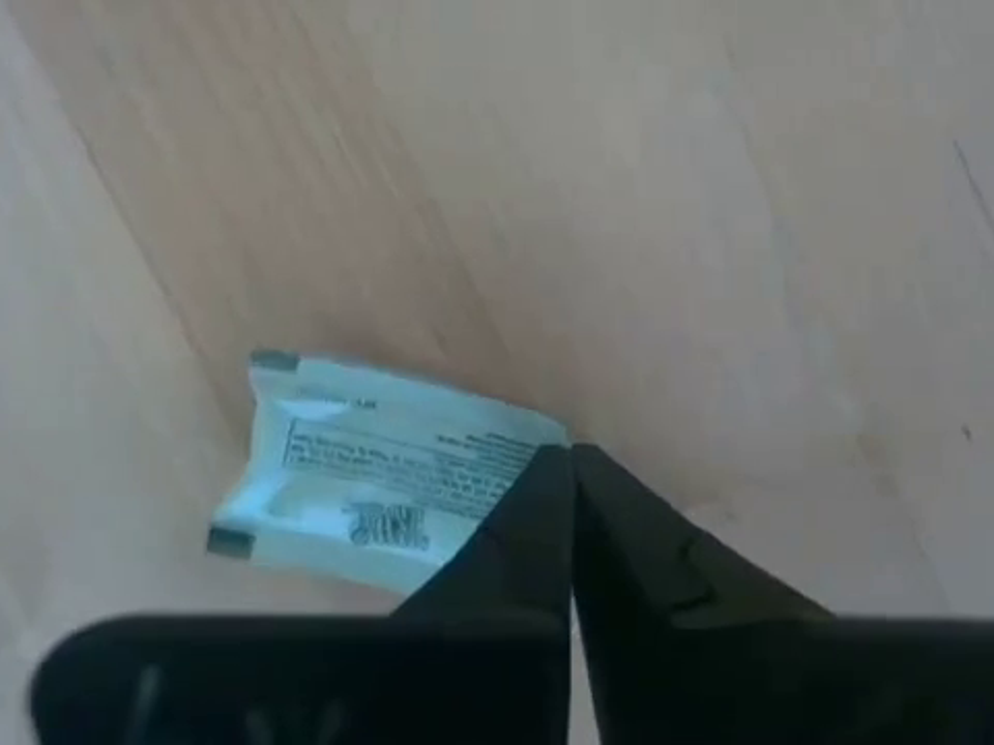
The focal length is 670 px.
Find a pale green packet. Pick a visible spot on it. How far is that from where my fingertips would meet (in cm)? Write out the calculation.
Where the fingertips would meet: pixel (571, 486), depth ≈ 10.9 cm
Pale green packet: pixel (392, 454), depth ≈ 10.8 cm
Ahead = object depth - fingertip depth = 10.8 - 10.9 = -0.1 cm
Right of the fingertips ≈ -2.9 cm
Down from the fingertips ≈ -0.5 cm
Straight-line distance = √(ahead² + right² + down²) = √((-0.1)² + (-2.9)² + (-0.5)²) = 2.9 cm
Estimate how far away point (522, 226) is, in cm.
10.5
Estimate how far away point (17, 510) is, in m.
0.114
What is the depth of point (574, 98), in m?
0.102
